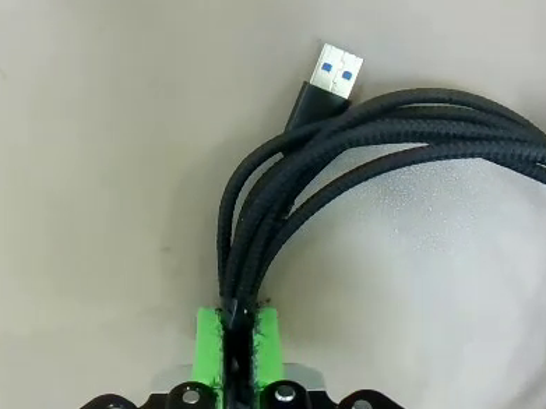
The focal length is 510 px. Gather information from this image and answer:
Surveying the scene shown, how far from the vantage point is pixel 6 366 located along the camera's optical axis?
17.5 centimetres

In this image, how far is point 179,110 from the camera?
0.15 metres

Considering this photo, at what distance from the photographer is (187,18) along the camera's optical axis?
0.14 m

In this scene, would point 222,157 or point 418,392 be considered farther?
point 418,392

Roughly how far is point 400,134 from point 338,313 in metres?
0.06

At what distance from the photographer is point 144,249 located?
15.9 centimetres

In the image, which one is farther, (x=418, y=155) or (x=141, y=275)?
(x=141, y=275)

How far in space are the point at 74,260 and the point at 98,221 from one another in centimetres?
1.8

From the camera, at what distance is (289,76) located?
0.471 ft

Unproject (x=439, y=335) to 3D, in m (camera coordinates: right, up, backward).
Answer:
(0.059, -0.046, -0.169)

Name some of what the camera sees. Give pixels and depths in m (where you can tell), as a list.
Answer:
- coiled black cable (428,126)
- USB plug (338,78): 0.143 m

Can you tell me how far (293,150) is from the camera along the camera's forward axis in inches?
5.64

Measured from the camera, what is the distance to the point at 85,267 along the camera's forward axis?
0.16 metres

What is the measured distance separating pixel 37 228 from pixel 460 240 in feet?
0.46

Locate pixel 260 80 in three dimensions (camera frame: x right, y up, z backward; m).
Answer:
(-0.003, 0.036, -0.144)

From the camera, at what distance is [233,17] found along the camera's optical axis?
138mm

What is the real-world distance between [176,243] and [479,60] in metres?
0.11
